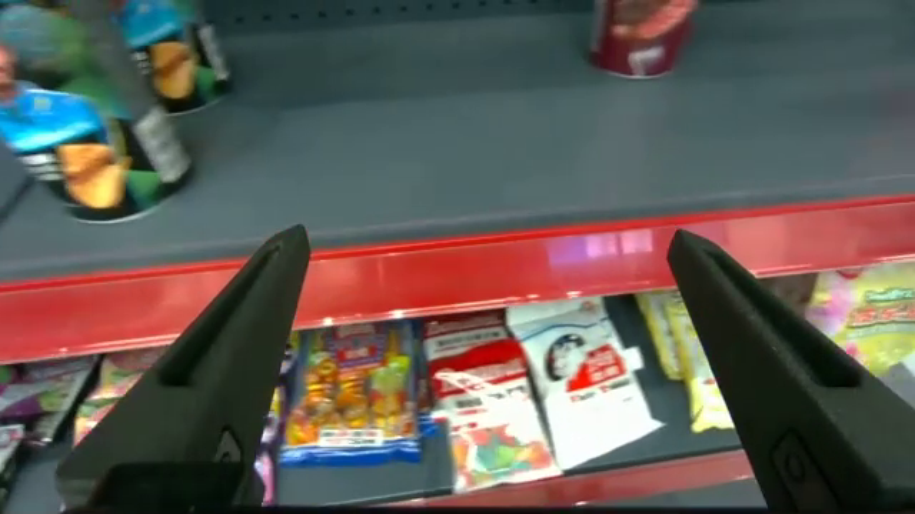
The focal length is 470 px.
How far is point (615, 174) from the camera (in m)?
0.26
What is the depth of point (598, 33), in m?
0.35
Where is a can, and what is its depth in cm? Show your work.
Position in the image: (639, 30)
Opposite edges: (592, 39), (685, 39)
Apparent size = 685 - 592 = 93 px
Real size ≈ 6.4 cm
Depth = focal length * real size / apparent size = 470 * 6.4 / 93 = 32.3 cm
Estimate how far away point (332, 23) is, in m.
0.43
